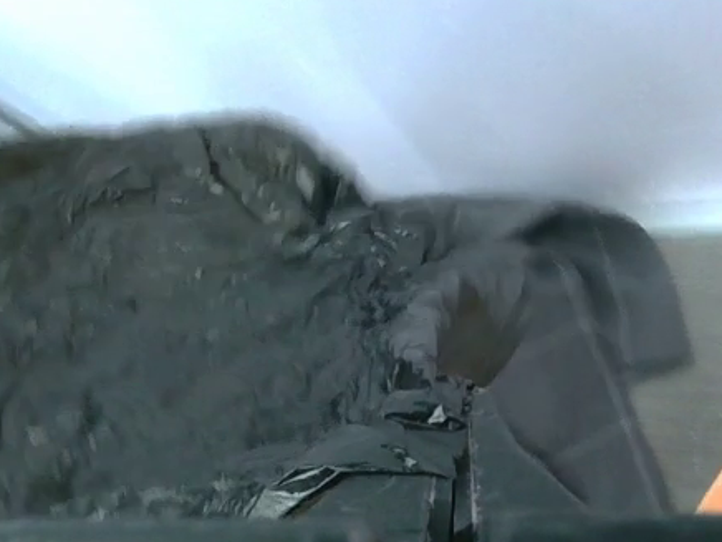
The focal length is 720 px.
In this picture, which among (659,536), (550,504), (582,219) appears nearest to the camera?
(659,536)

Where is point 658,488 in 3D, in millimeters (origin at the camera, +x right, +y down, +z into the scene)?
(224, 163, 504)

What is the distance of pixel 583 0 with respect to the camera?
40.3cm

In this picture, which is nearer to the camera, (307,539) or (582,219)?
(307,539)

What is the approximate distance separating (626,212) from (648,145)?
0.092 metres

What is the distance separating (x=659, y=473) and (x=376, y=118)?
347 millimetres

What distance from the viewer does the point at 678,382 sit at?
53.2 centimetres

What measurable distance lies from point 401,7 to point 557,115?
12.9cm

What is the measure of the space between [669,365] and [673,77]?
230 millimetres

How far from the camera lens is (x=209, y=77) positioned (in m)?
0.580

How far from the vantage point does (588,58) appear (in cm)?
43.9

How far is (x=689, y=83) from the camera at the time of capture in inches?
16.94

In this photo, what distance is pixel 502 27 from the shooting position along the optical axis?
1.446 ft

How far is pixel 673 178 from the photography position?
20.26 inches

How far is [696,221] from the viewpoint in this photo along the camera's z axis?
551 mm

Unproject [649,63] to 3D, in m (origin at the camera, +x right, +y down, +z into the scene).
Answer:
(0.178, -0.128, 0.427)

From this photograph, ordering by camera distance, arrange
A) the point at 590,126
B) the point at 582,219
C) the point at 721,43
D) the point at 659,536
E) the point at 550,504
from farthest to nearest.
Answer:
the point at 582,219 > the point at 590,126 > the point at 721,43 > the point at 550,504 > the point at 659,536

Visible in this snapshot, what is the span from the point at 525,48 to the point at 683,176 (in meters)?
0.163

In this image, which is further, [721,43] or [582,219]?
[582,219]

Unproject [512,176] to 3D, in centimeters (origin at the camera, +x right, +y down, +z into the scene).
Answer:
(12.4, -7.6, 57.3)

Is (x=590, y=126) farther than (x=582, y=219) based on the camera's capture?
No

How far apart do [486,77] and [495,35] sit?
0.038m

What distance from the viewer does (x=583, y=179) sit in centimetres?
55.1
